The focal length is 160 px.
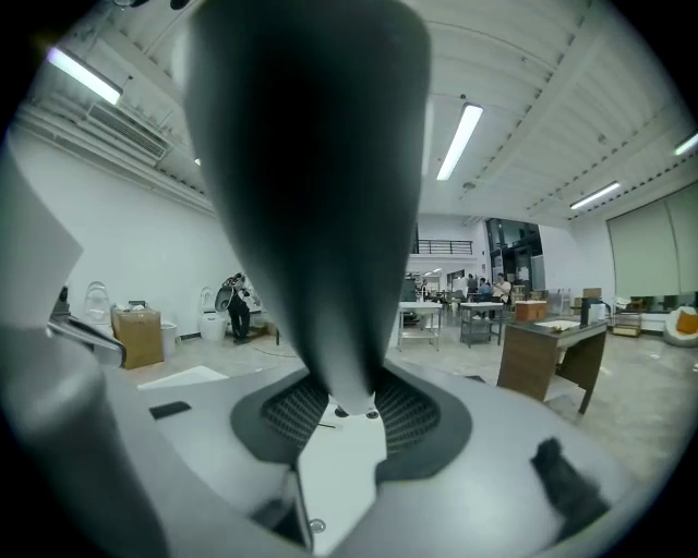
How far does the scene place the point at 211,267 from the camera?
3.038 metres

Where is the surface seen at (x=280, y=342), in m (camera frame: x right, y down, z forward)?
(-1.400, 1.267, 2.991)

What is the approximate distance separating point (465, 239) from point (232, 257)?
674.9 cm

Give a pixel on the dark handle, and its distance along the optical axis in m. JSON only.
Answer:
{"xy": [310, 164], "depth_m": 0.033}

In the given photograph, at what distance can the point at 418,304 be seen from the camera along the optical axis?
2929 millimetres

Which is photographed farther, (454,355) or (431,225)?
(431,225)

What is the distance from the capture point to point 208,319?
2618mm

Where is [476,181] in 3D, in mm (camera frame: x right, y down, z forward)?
(2110, -1656, 2179)

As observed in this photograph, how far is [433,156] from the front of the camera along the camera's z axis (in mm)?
1968

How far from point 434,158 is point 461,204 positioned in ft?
4.828

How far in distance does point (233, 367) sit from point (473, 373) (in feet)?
10.379

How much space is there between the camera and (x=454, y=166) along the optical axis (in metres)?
1.689

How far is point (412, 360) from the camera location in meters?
2.290

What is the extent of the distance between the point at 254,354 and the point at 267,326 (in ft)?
4.109

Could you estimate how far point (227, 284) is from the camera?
2.682 meters

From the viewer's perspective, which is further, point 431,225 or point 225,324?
point 431,225

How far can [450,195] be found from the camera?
9.508 ft

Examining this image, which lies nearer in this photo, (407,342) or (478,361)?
(478,361)
